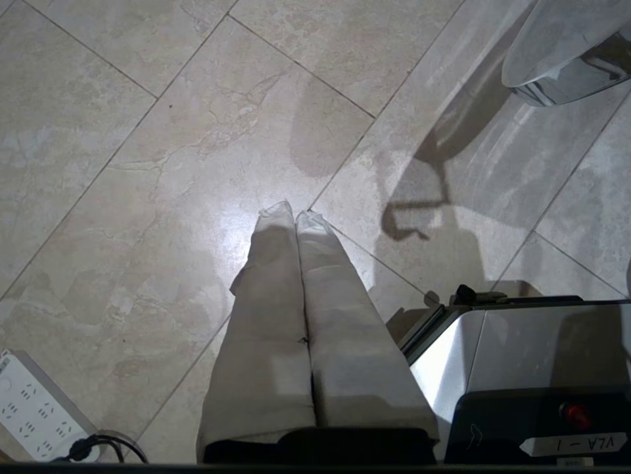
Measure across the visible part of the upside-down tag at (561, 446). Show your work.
Physical span ≈ 11.4 cm
Edge pixels: (522, 449), (625, 442)
Span in pixels = √((625 - 522)² + (449 - 442)²) = 103 px
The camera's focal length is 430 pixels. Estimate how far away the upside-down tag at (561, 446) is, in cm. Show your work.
Depth = focal length · physical span / span in pixels = 430 · 11.4 / 103 = 47.6 cm
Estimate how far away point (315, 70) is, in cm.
76.7
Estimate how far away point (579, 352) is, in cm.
47.1
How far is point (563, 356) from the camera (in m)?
0.471
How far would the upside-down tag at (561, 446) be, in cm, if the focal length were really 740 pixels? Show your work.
Depth = focal length · physical span / span in pixels = 740 · 11.4 / 103 = 81.9 cm
